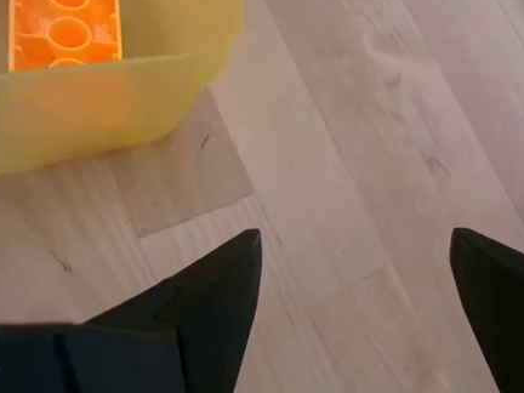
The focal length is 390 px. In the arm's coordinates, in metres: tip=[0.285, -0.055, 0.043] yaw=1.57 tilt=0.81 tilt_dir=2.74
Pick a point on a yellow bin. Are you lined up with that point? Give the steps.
Yellow bin: pixel (20, 120)
Where the gripper would land if lowered vertically: (293, 269)
Offset right in the picture: about -0.086 m
Offset up in the picture: about 0.023 m
Picture right, in the arm's axes = (cos(yaw), sin(yaw)) = (cos(1.57), sin(1.57)) = (0.001, 1.000)
Picture up, in the arm's axes = (-sin(yaw), cos(yaw)) = (-1.000, 0.001)
Move = offset right * picture right + offset up * picture up = -0.086 * (0.001, 1.000) + 0.023 * (-1.000, 0.001) = (-0.023, -0.086) m
New position = tip + move = (0.285, -0.055) + (-0.023, -0.086) = (0.262, -0.141) m
Length of the move = sqrt((-0.023)^2 + (-0.086)^2) = 0.089 m
Lined up (within 0.02 m)? 0.089 >= 0.02, so no
